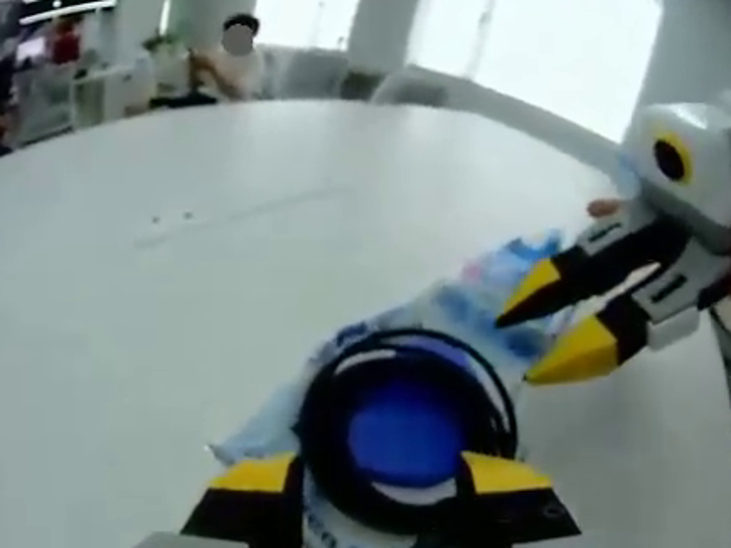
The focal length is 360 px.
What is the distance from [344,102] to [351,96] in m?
1.40

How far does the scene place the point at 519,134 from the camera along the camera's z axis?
1557 millimetres

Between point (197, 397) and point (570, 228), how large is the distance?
0.58 m

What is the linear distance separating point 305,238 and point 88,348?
20.8 cm

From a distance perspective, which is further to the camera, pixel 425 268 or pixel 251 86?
pixel 251 86

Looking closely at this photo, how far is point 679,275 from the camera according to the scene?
12.9 cm

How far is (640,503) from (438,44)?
2878mm

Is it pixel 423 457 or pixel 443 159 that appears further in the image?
pixel 443 159

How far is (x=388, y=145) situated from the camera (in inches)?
26.73

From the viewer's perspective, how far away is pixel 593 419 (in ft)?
0.67

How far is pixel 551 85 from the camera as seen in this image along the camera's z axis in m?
1.88

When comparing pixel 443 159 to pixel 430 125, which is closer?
pixel 443 159

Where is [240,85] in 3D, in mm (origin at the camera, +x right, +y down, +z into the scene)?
(-774, -1179, 1900)

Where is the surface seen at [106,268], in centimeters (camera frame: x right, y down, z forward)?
(-21.1, -0.9, 23.7)

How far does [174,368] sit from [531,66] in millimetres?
2565

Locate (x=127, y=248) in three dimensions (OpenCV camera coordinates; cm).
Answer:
(-20.8, -2.7, 26.3)

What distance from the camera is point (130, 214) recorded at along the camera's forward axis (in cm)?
30.8

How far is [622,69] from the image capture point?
1.52m

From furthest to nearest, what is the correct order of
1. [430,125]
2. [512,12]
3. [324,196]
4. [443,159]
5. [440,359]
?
[512,12] > [430,125] > [443,159] > [324,196] > [440,359]

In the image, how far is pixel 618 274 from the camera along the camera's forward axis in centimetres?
18.0

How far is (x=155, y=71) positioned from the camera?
2.23m

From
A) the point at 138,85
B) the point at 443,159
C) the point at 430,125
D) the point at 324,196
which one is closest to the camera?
the point at 324,196

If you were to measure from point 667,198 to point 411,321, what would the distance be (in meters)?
0.19
